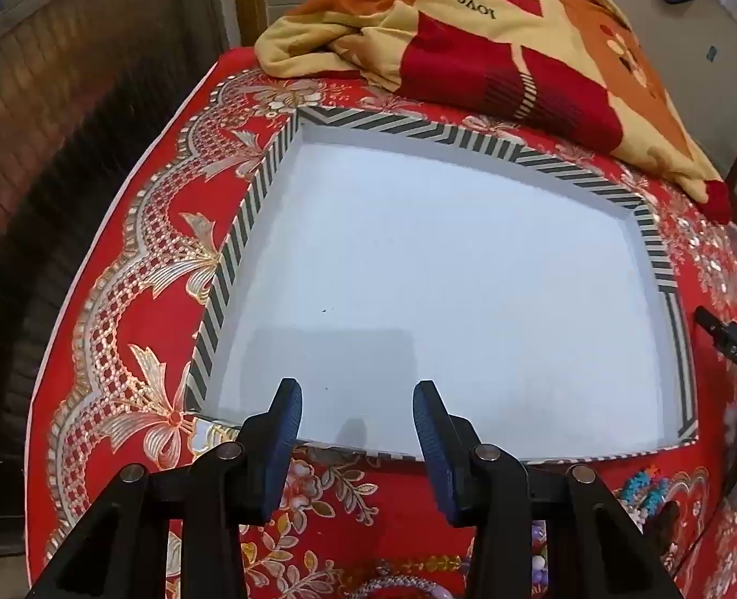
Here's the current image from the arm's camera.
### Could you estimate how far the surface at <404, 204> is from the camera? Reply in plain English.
Along the camera's viewing axis, the surface at <404, 204> is 22.8 centimetres out.

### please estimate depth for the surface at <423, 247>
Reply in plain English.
Measured from the camera, the surface at <423, 247> is 21.4 centimetres away.

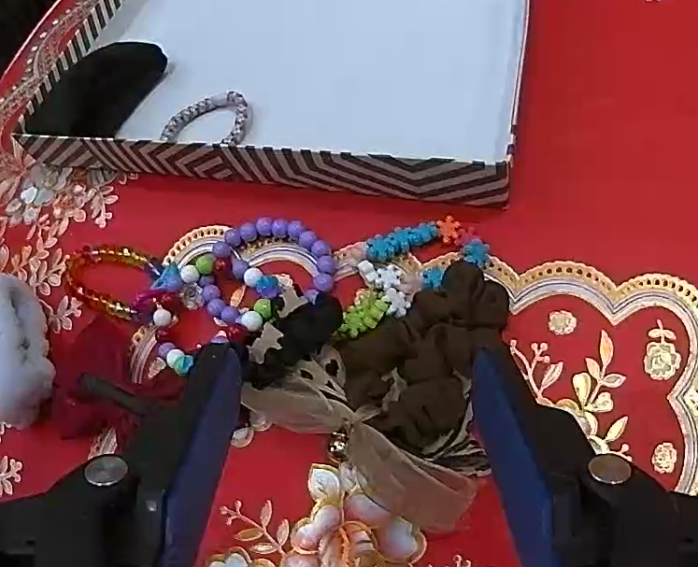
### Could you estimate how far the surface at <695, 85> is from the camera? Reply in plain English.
Along the camera's viewing axis, the surface at <695, 85> is 27.2 centimetres out.

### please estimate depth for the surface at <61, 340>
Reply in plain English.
Measured from the camera, the surface at <61, 340> is 30.1 centimetres away.

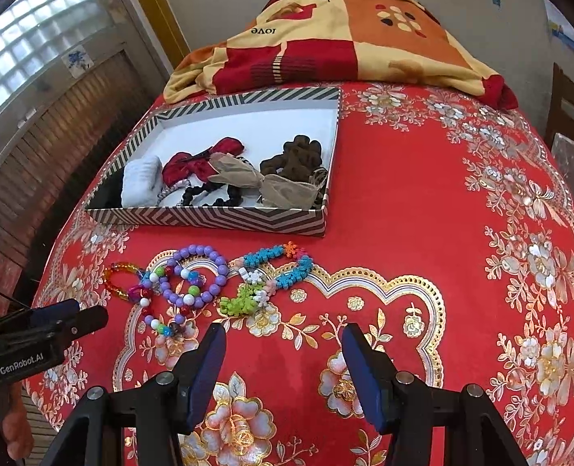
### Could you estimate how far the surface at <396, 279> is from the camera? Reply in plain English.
Along the camera's viewing axis, the surface at <396, 279> is 18.1 centimetres out.

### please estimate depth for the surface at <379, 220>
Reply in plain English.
Measured from the camera, the surface at <379, 220> is 21.3 centimetres away.

